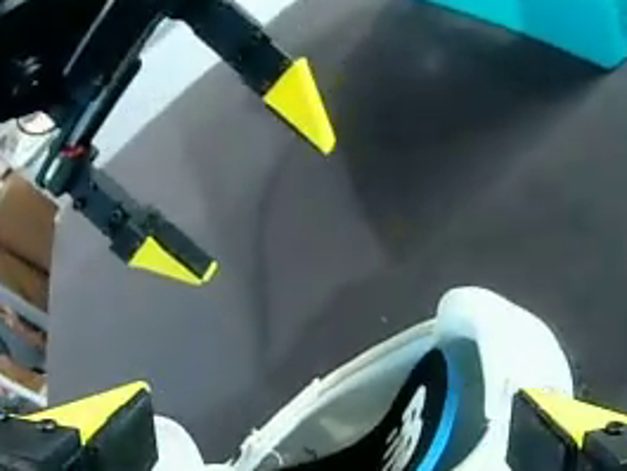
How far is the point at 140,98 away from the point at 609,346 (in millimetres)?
1220

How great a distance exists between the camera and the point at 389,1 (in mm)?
596

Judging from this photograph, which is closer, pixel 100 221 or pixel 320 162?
pixel 100 221

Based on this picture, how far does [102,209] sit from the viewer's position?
0.229 meters

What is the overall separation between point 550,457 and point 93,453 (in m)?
0.087

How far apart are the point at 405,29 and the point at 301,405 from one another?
1.507 feet

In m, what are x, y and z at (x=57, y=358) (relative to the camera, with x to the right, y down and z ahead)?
(-0.311, 0.152, 0.538)

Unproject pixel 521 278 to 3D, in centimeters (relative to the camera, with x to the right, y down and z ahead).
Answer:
(12.7, 2.7, 28.6)

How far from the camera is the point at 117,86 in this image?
210 mm

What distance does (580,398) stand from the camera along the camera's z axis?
0.736 ft

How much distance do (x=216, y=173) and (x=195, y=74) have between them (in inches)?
30.38

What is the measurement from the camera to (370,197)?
402 millimetres

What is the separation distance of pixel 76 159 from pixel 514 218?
26.7 cm

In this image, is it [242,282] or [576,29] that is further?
[242,282]

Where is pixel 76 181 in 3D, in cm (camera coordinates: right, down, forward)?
(-11.7, -2.6, 22.6)

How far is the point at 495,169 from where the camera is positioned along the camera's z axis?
1.134 feet

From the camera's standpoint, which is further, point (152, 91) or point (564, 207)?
point (152, 91)

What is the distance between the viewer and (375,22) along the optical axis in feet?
1.890

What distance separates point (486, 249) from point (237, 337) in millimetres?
205

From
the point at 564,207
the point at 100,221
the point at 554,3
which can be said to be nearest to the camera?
the point at 100,221

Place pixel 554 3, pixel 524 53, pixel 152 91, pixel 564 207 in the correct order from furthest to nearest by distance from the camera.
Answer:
pixel 152 91 > pixel 524 53 > pixel 554 3 > pixel 564 207

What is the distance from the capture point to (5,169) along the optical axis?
5.405 feet

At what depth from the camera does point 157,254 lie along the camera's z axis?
23.1 centimetres
